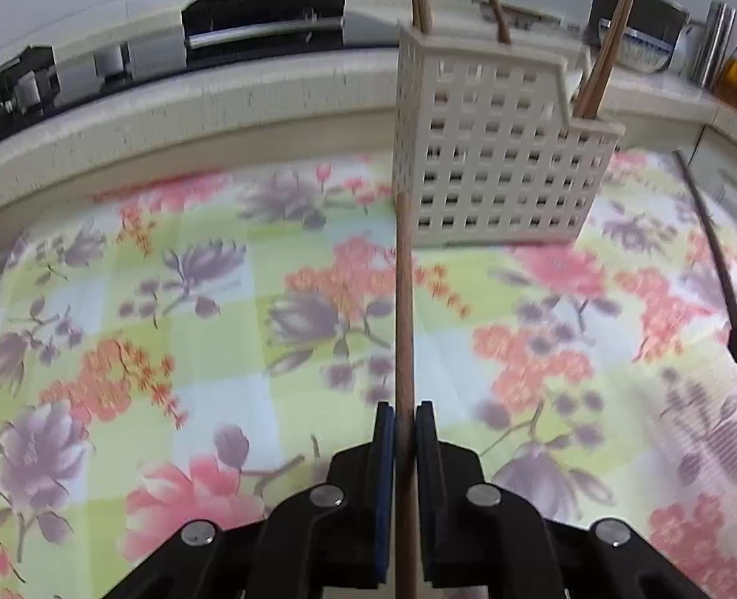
> Which one is less deep in the scene, the point at (232, 571) or the point at (284, 405)?
the point at (232, 571)
> From the camera's viewpoint, is the point at (469, 465) closer in than the point at (306, 106)?
yep
> What is the depth value of the point at (489, 166)?
0.247 metres
> How far from the camera would you say the point at (523, 194) is?
0.265 metres
> Estimate the camera's range to the point at (496, 568).
0.060 metres
> I want to know how far the point at (523, 194) is from the point at (306, 106).
0.190 metres
